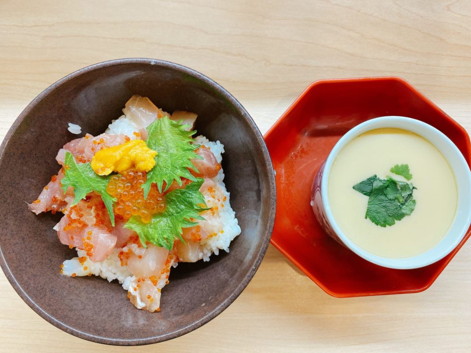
(1) How wide is the herb garnish located at 171,217, for grasping purposes? Use mm. Leave out the unit.
Solution: 51
(2) Does the orange salmon roe located at 134,196 measure less than 16 millimeters from side to side? (yes/no)
Solution: No.
(3) What distance separates the orange salmon roe located at 134,196 from the herb garnish located at 171,217? Use mm. Leave out the unit.
Solution: 27
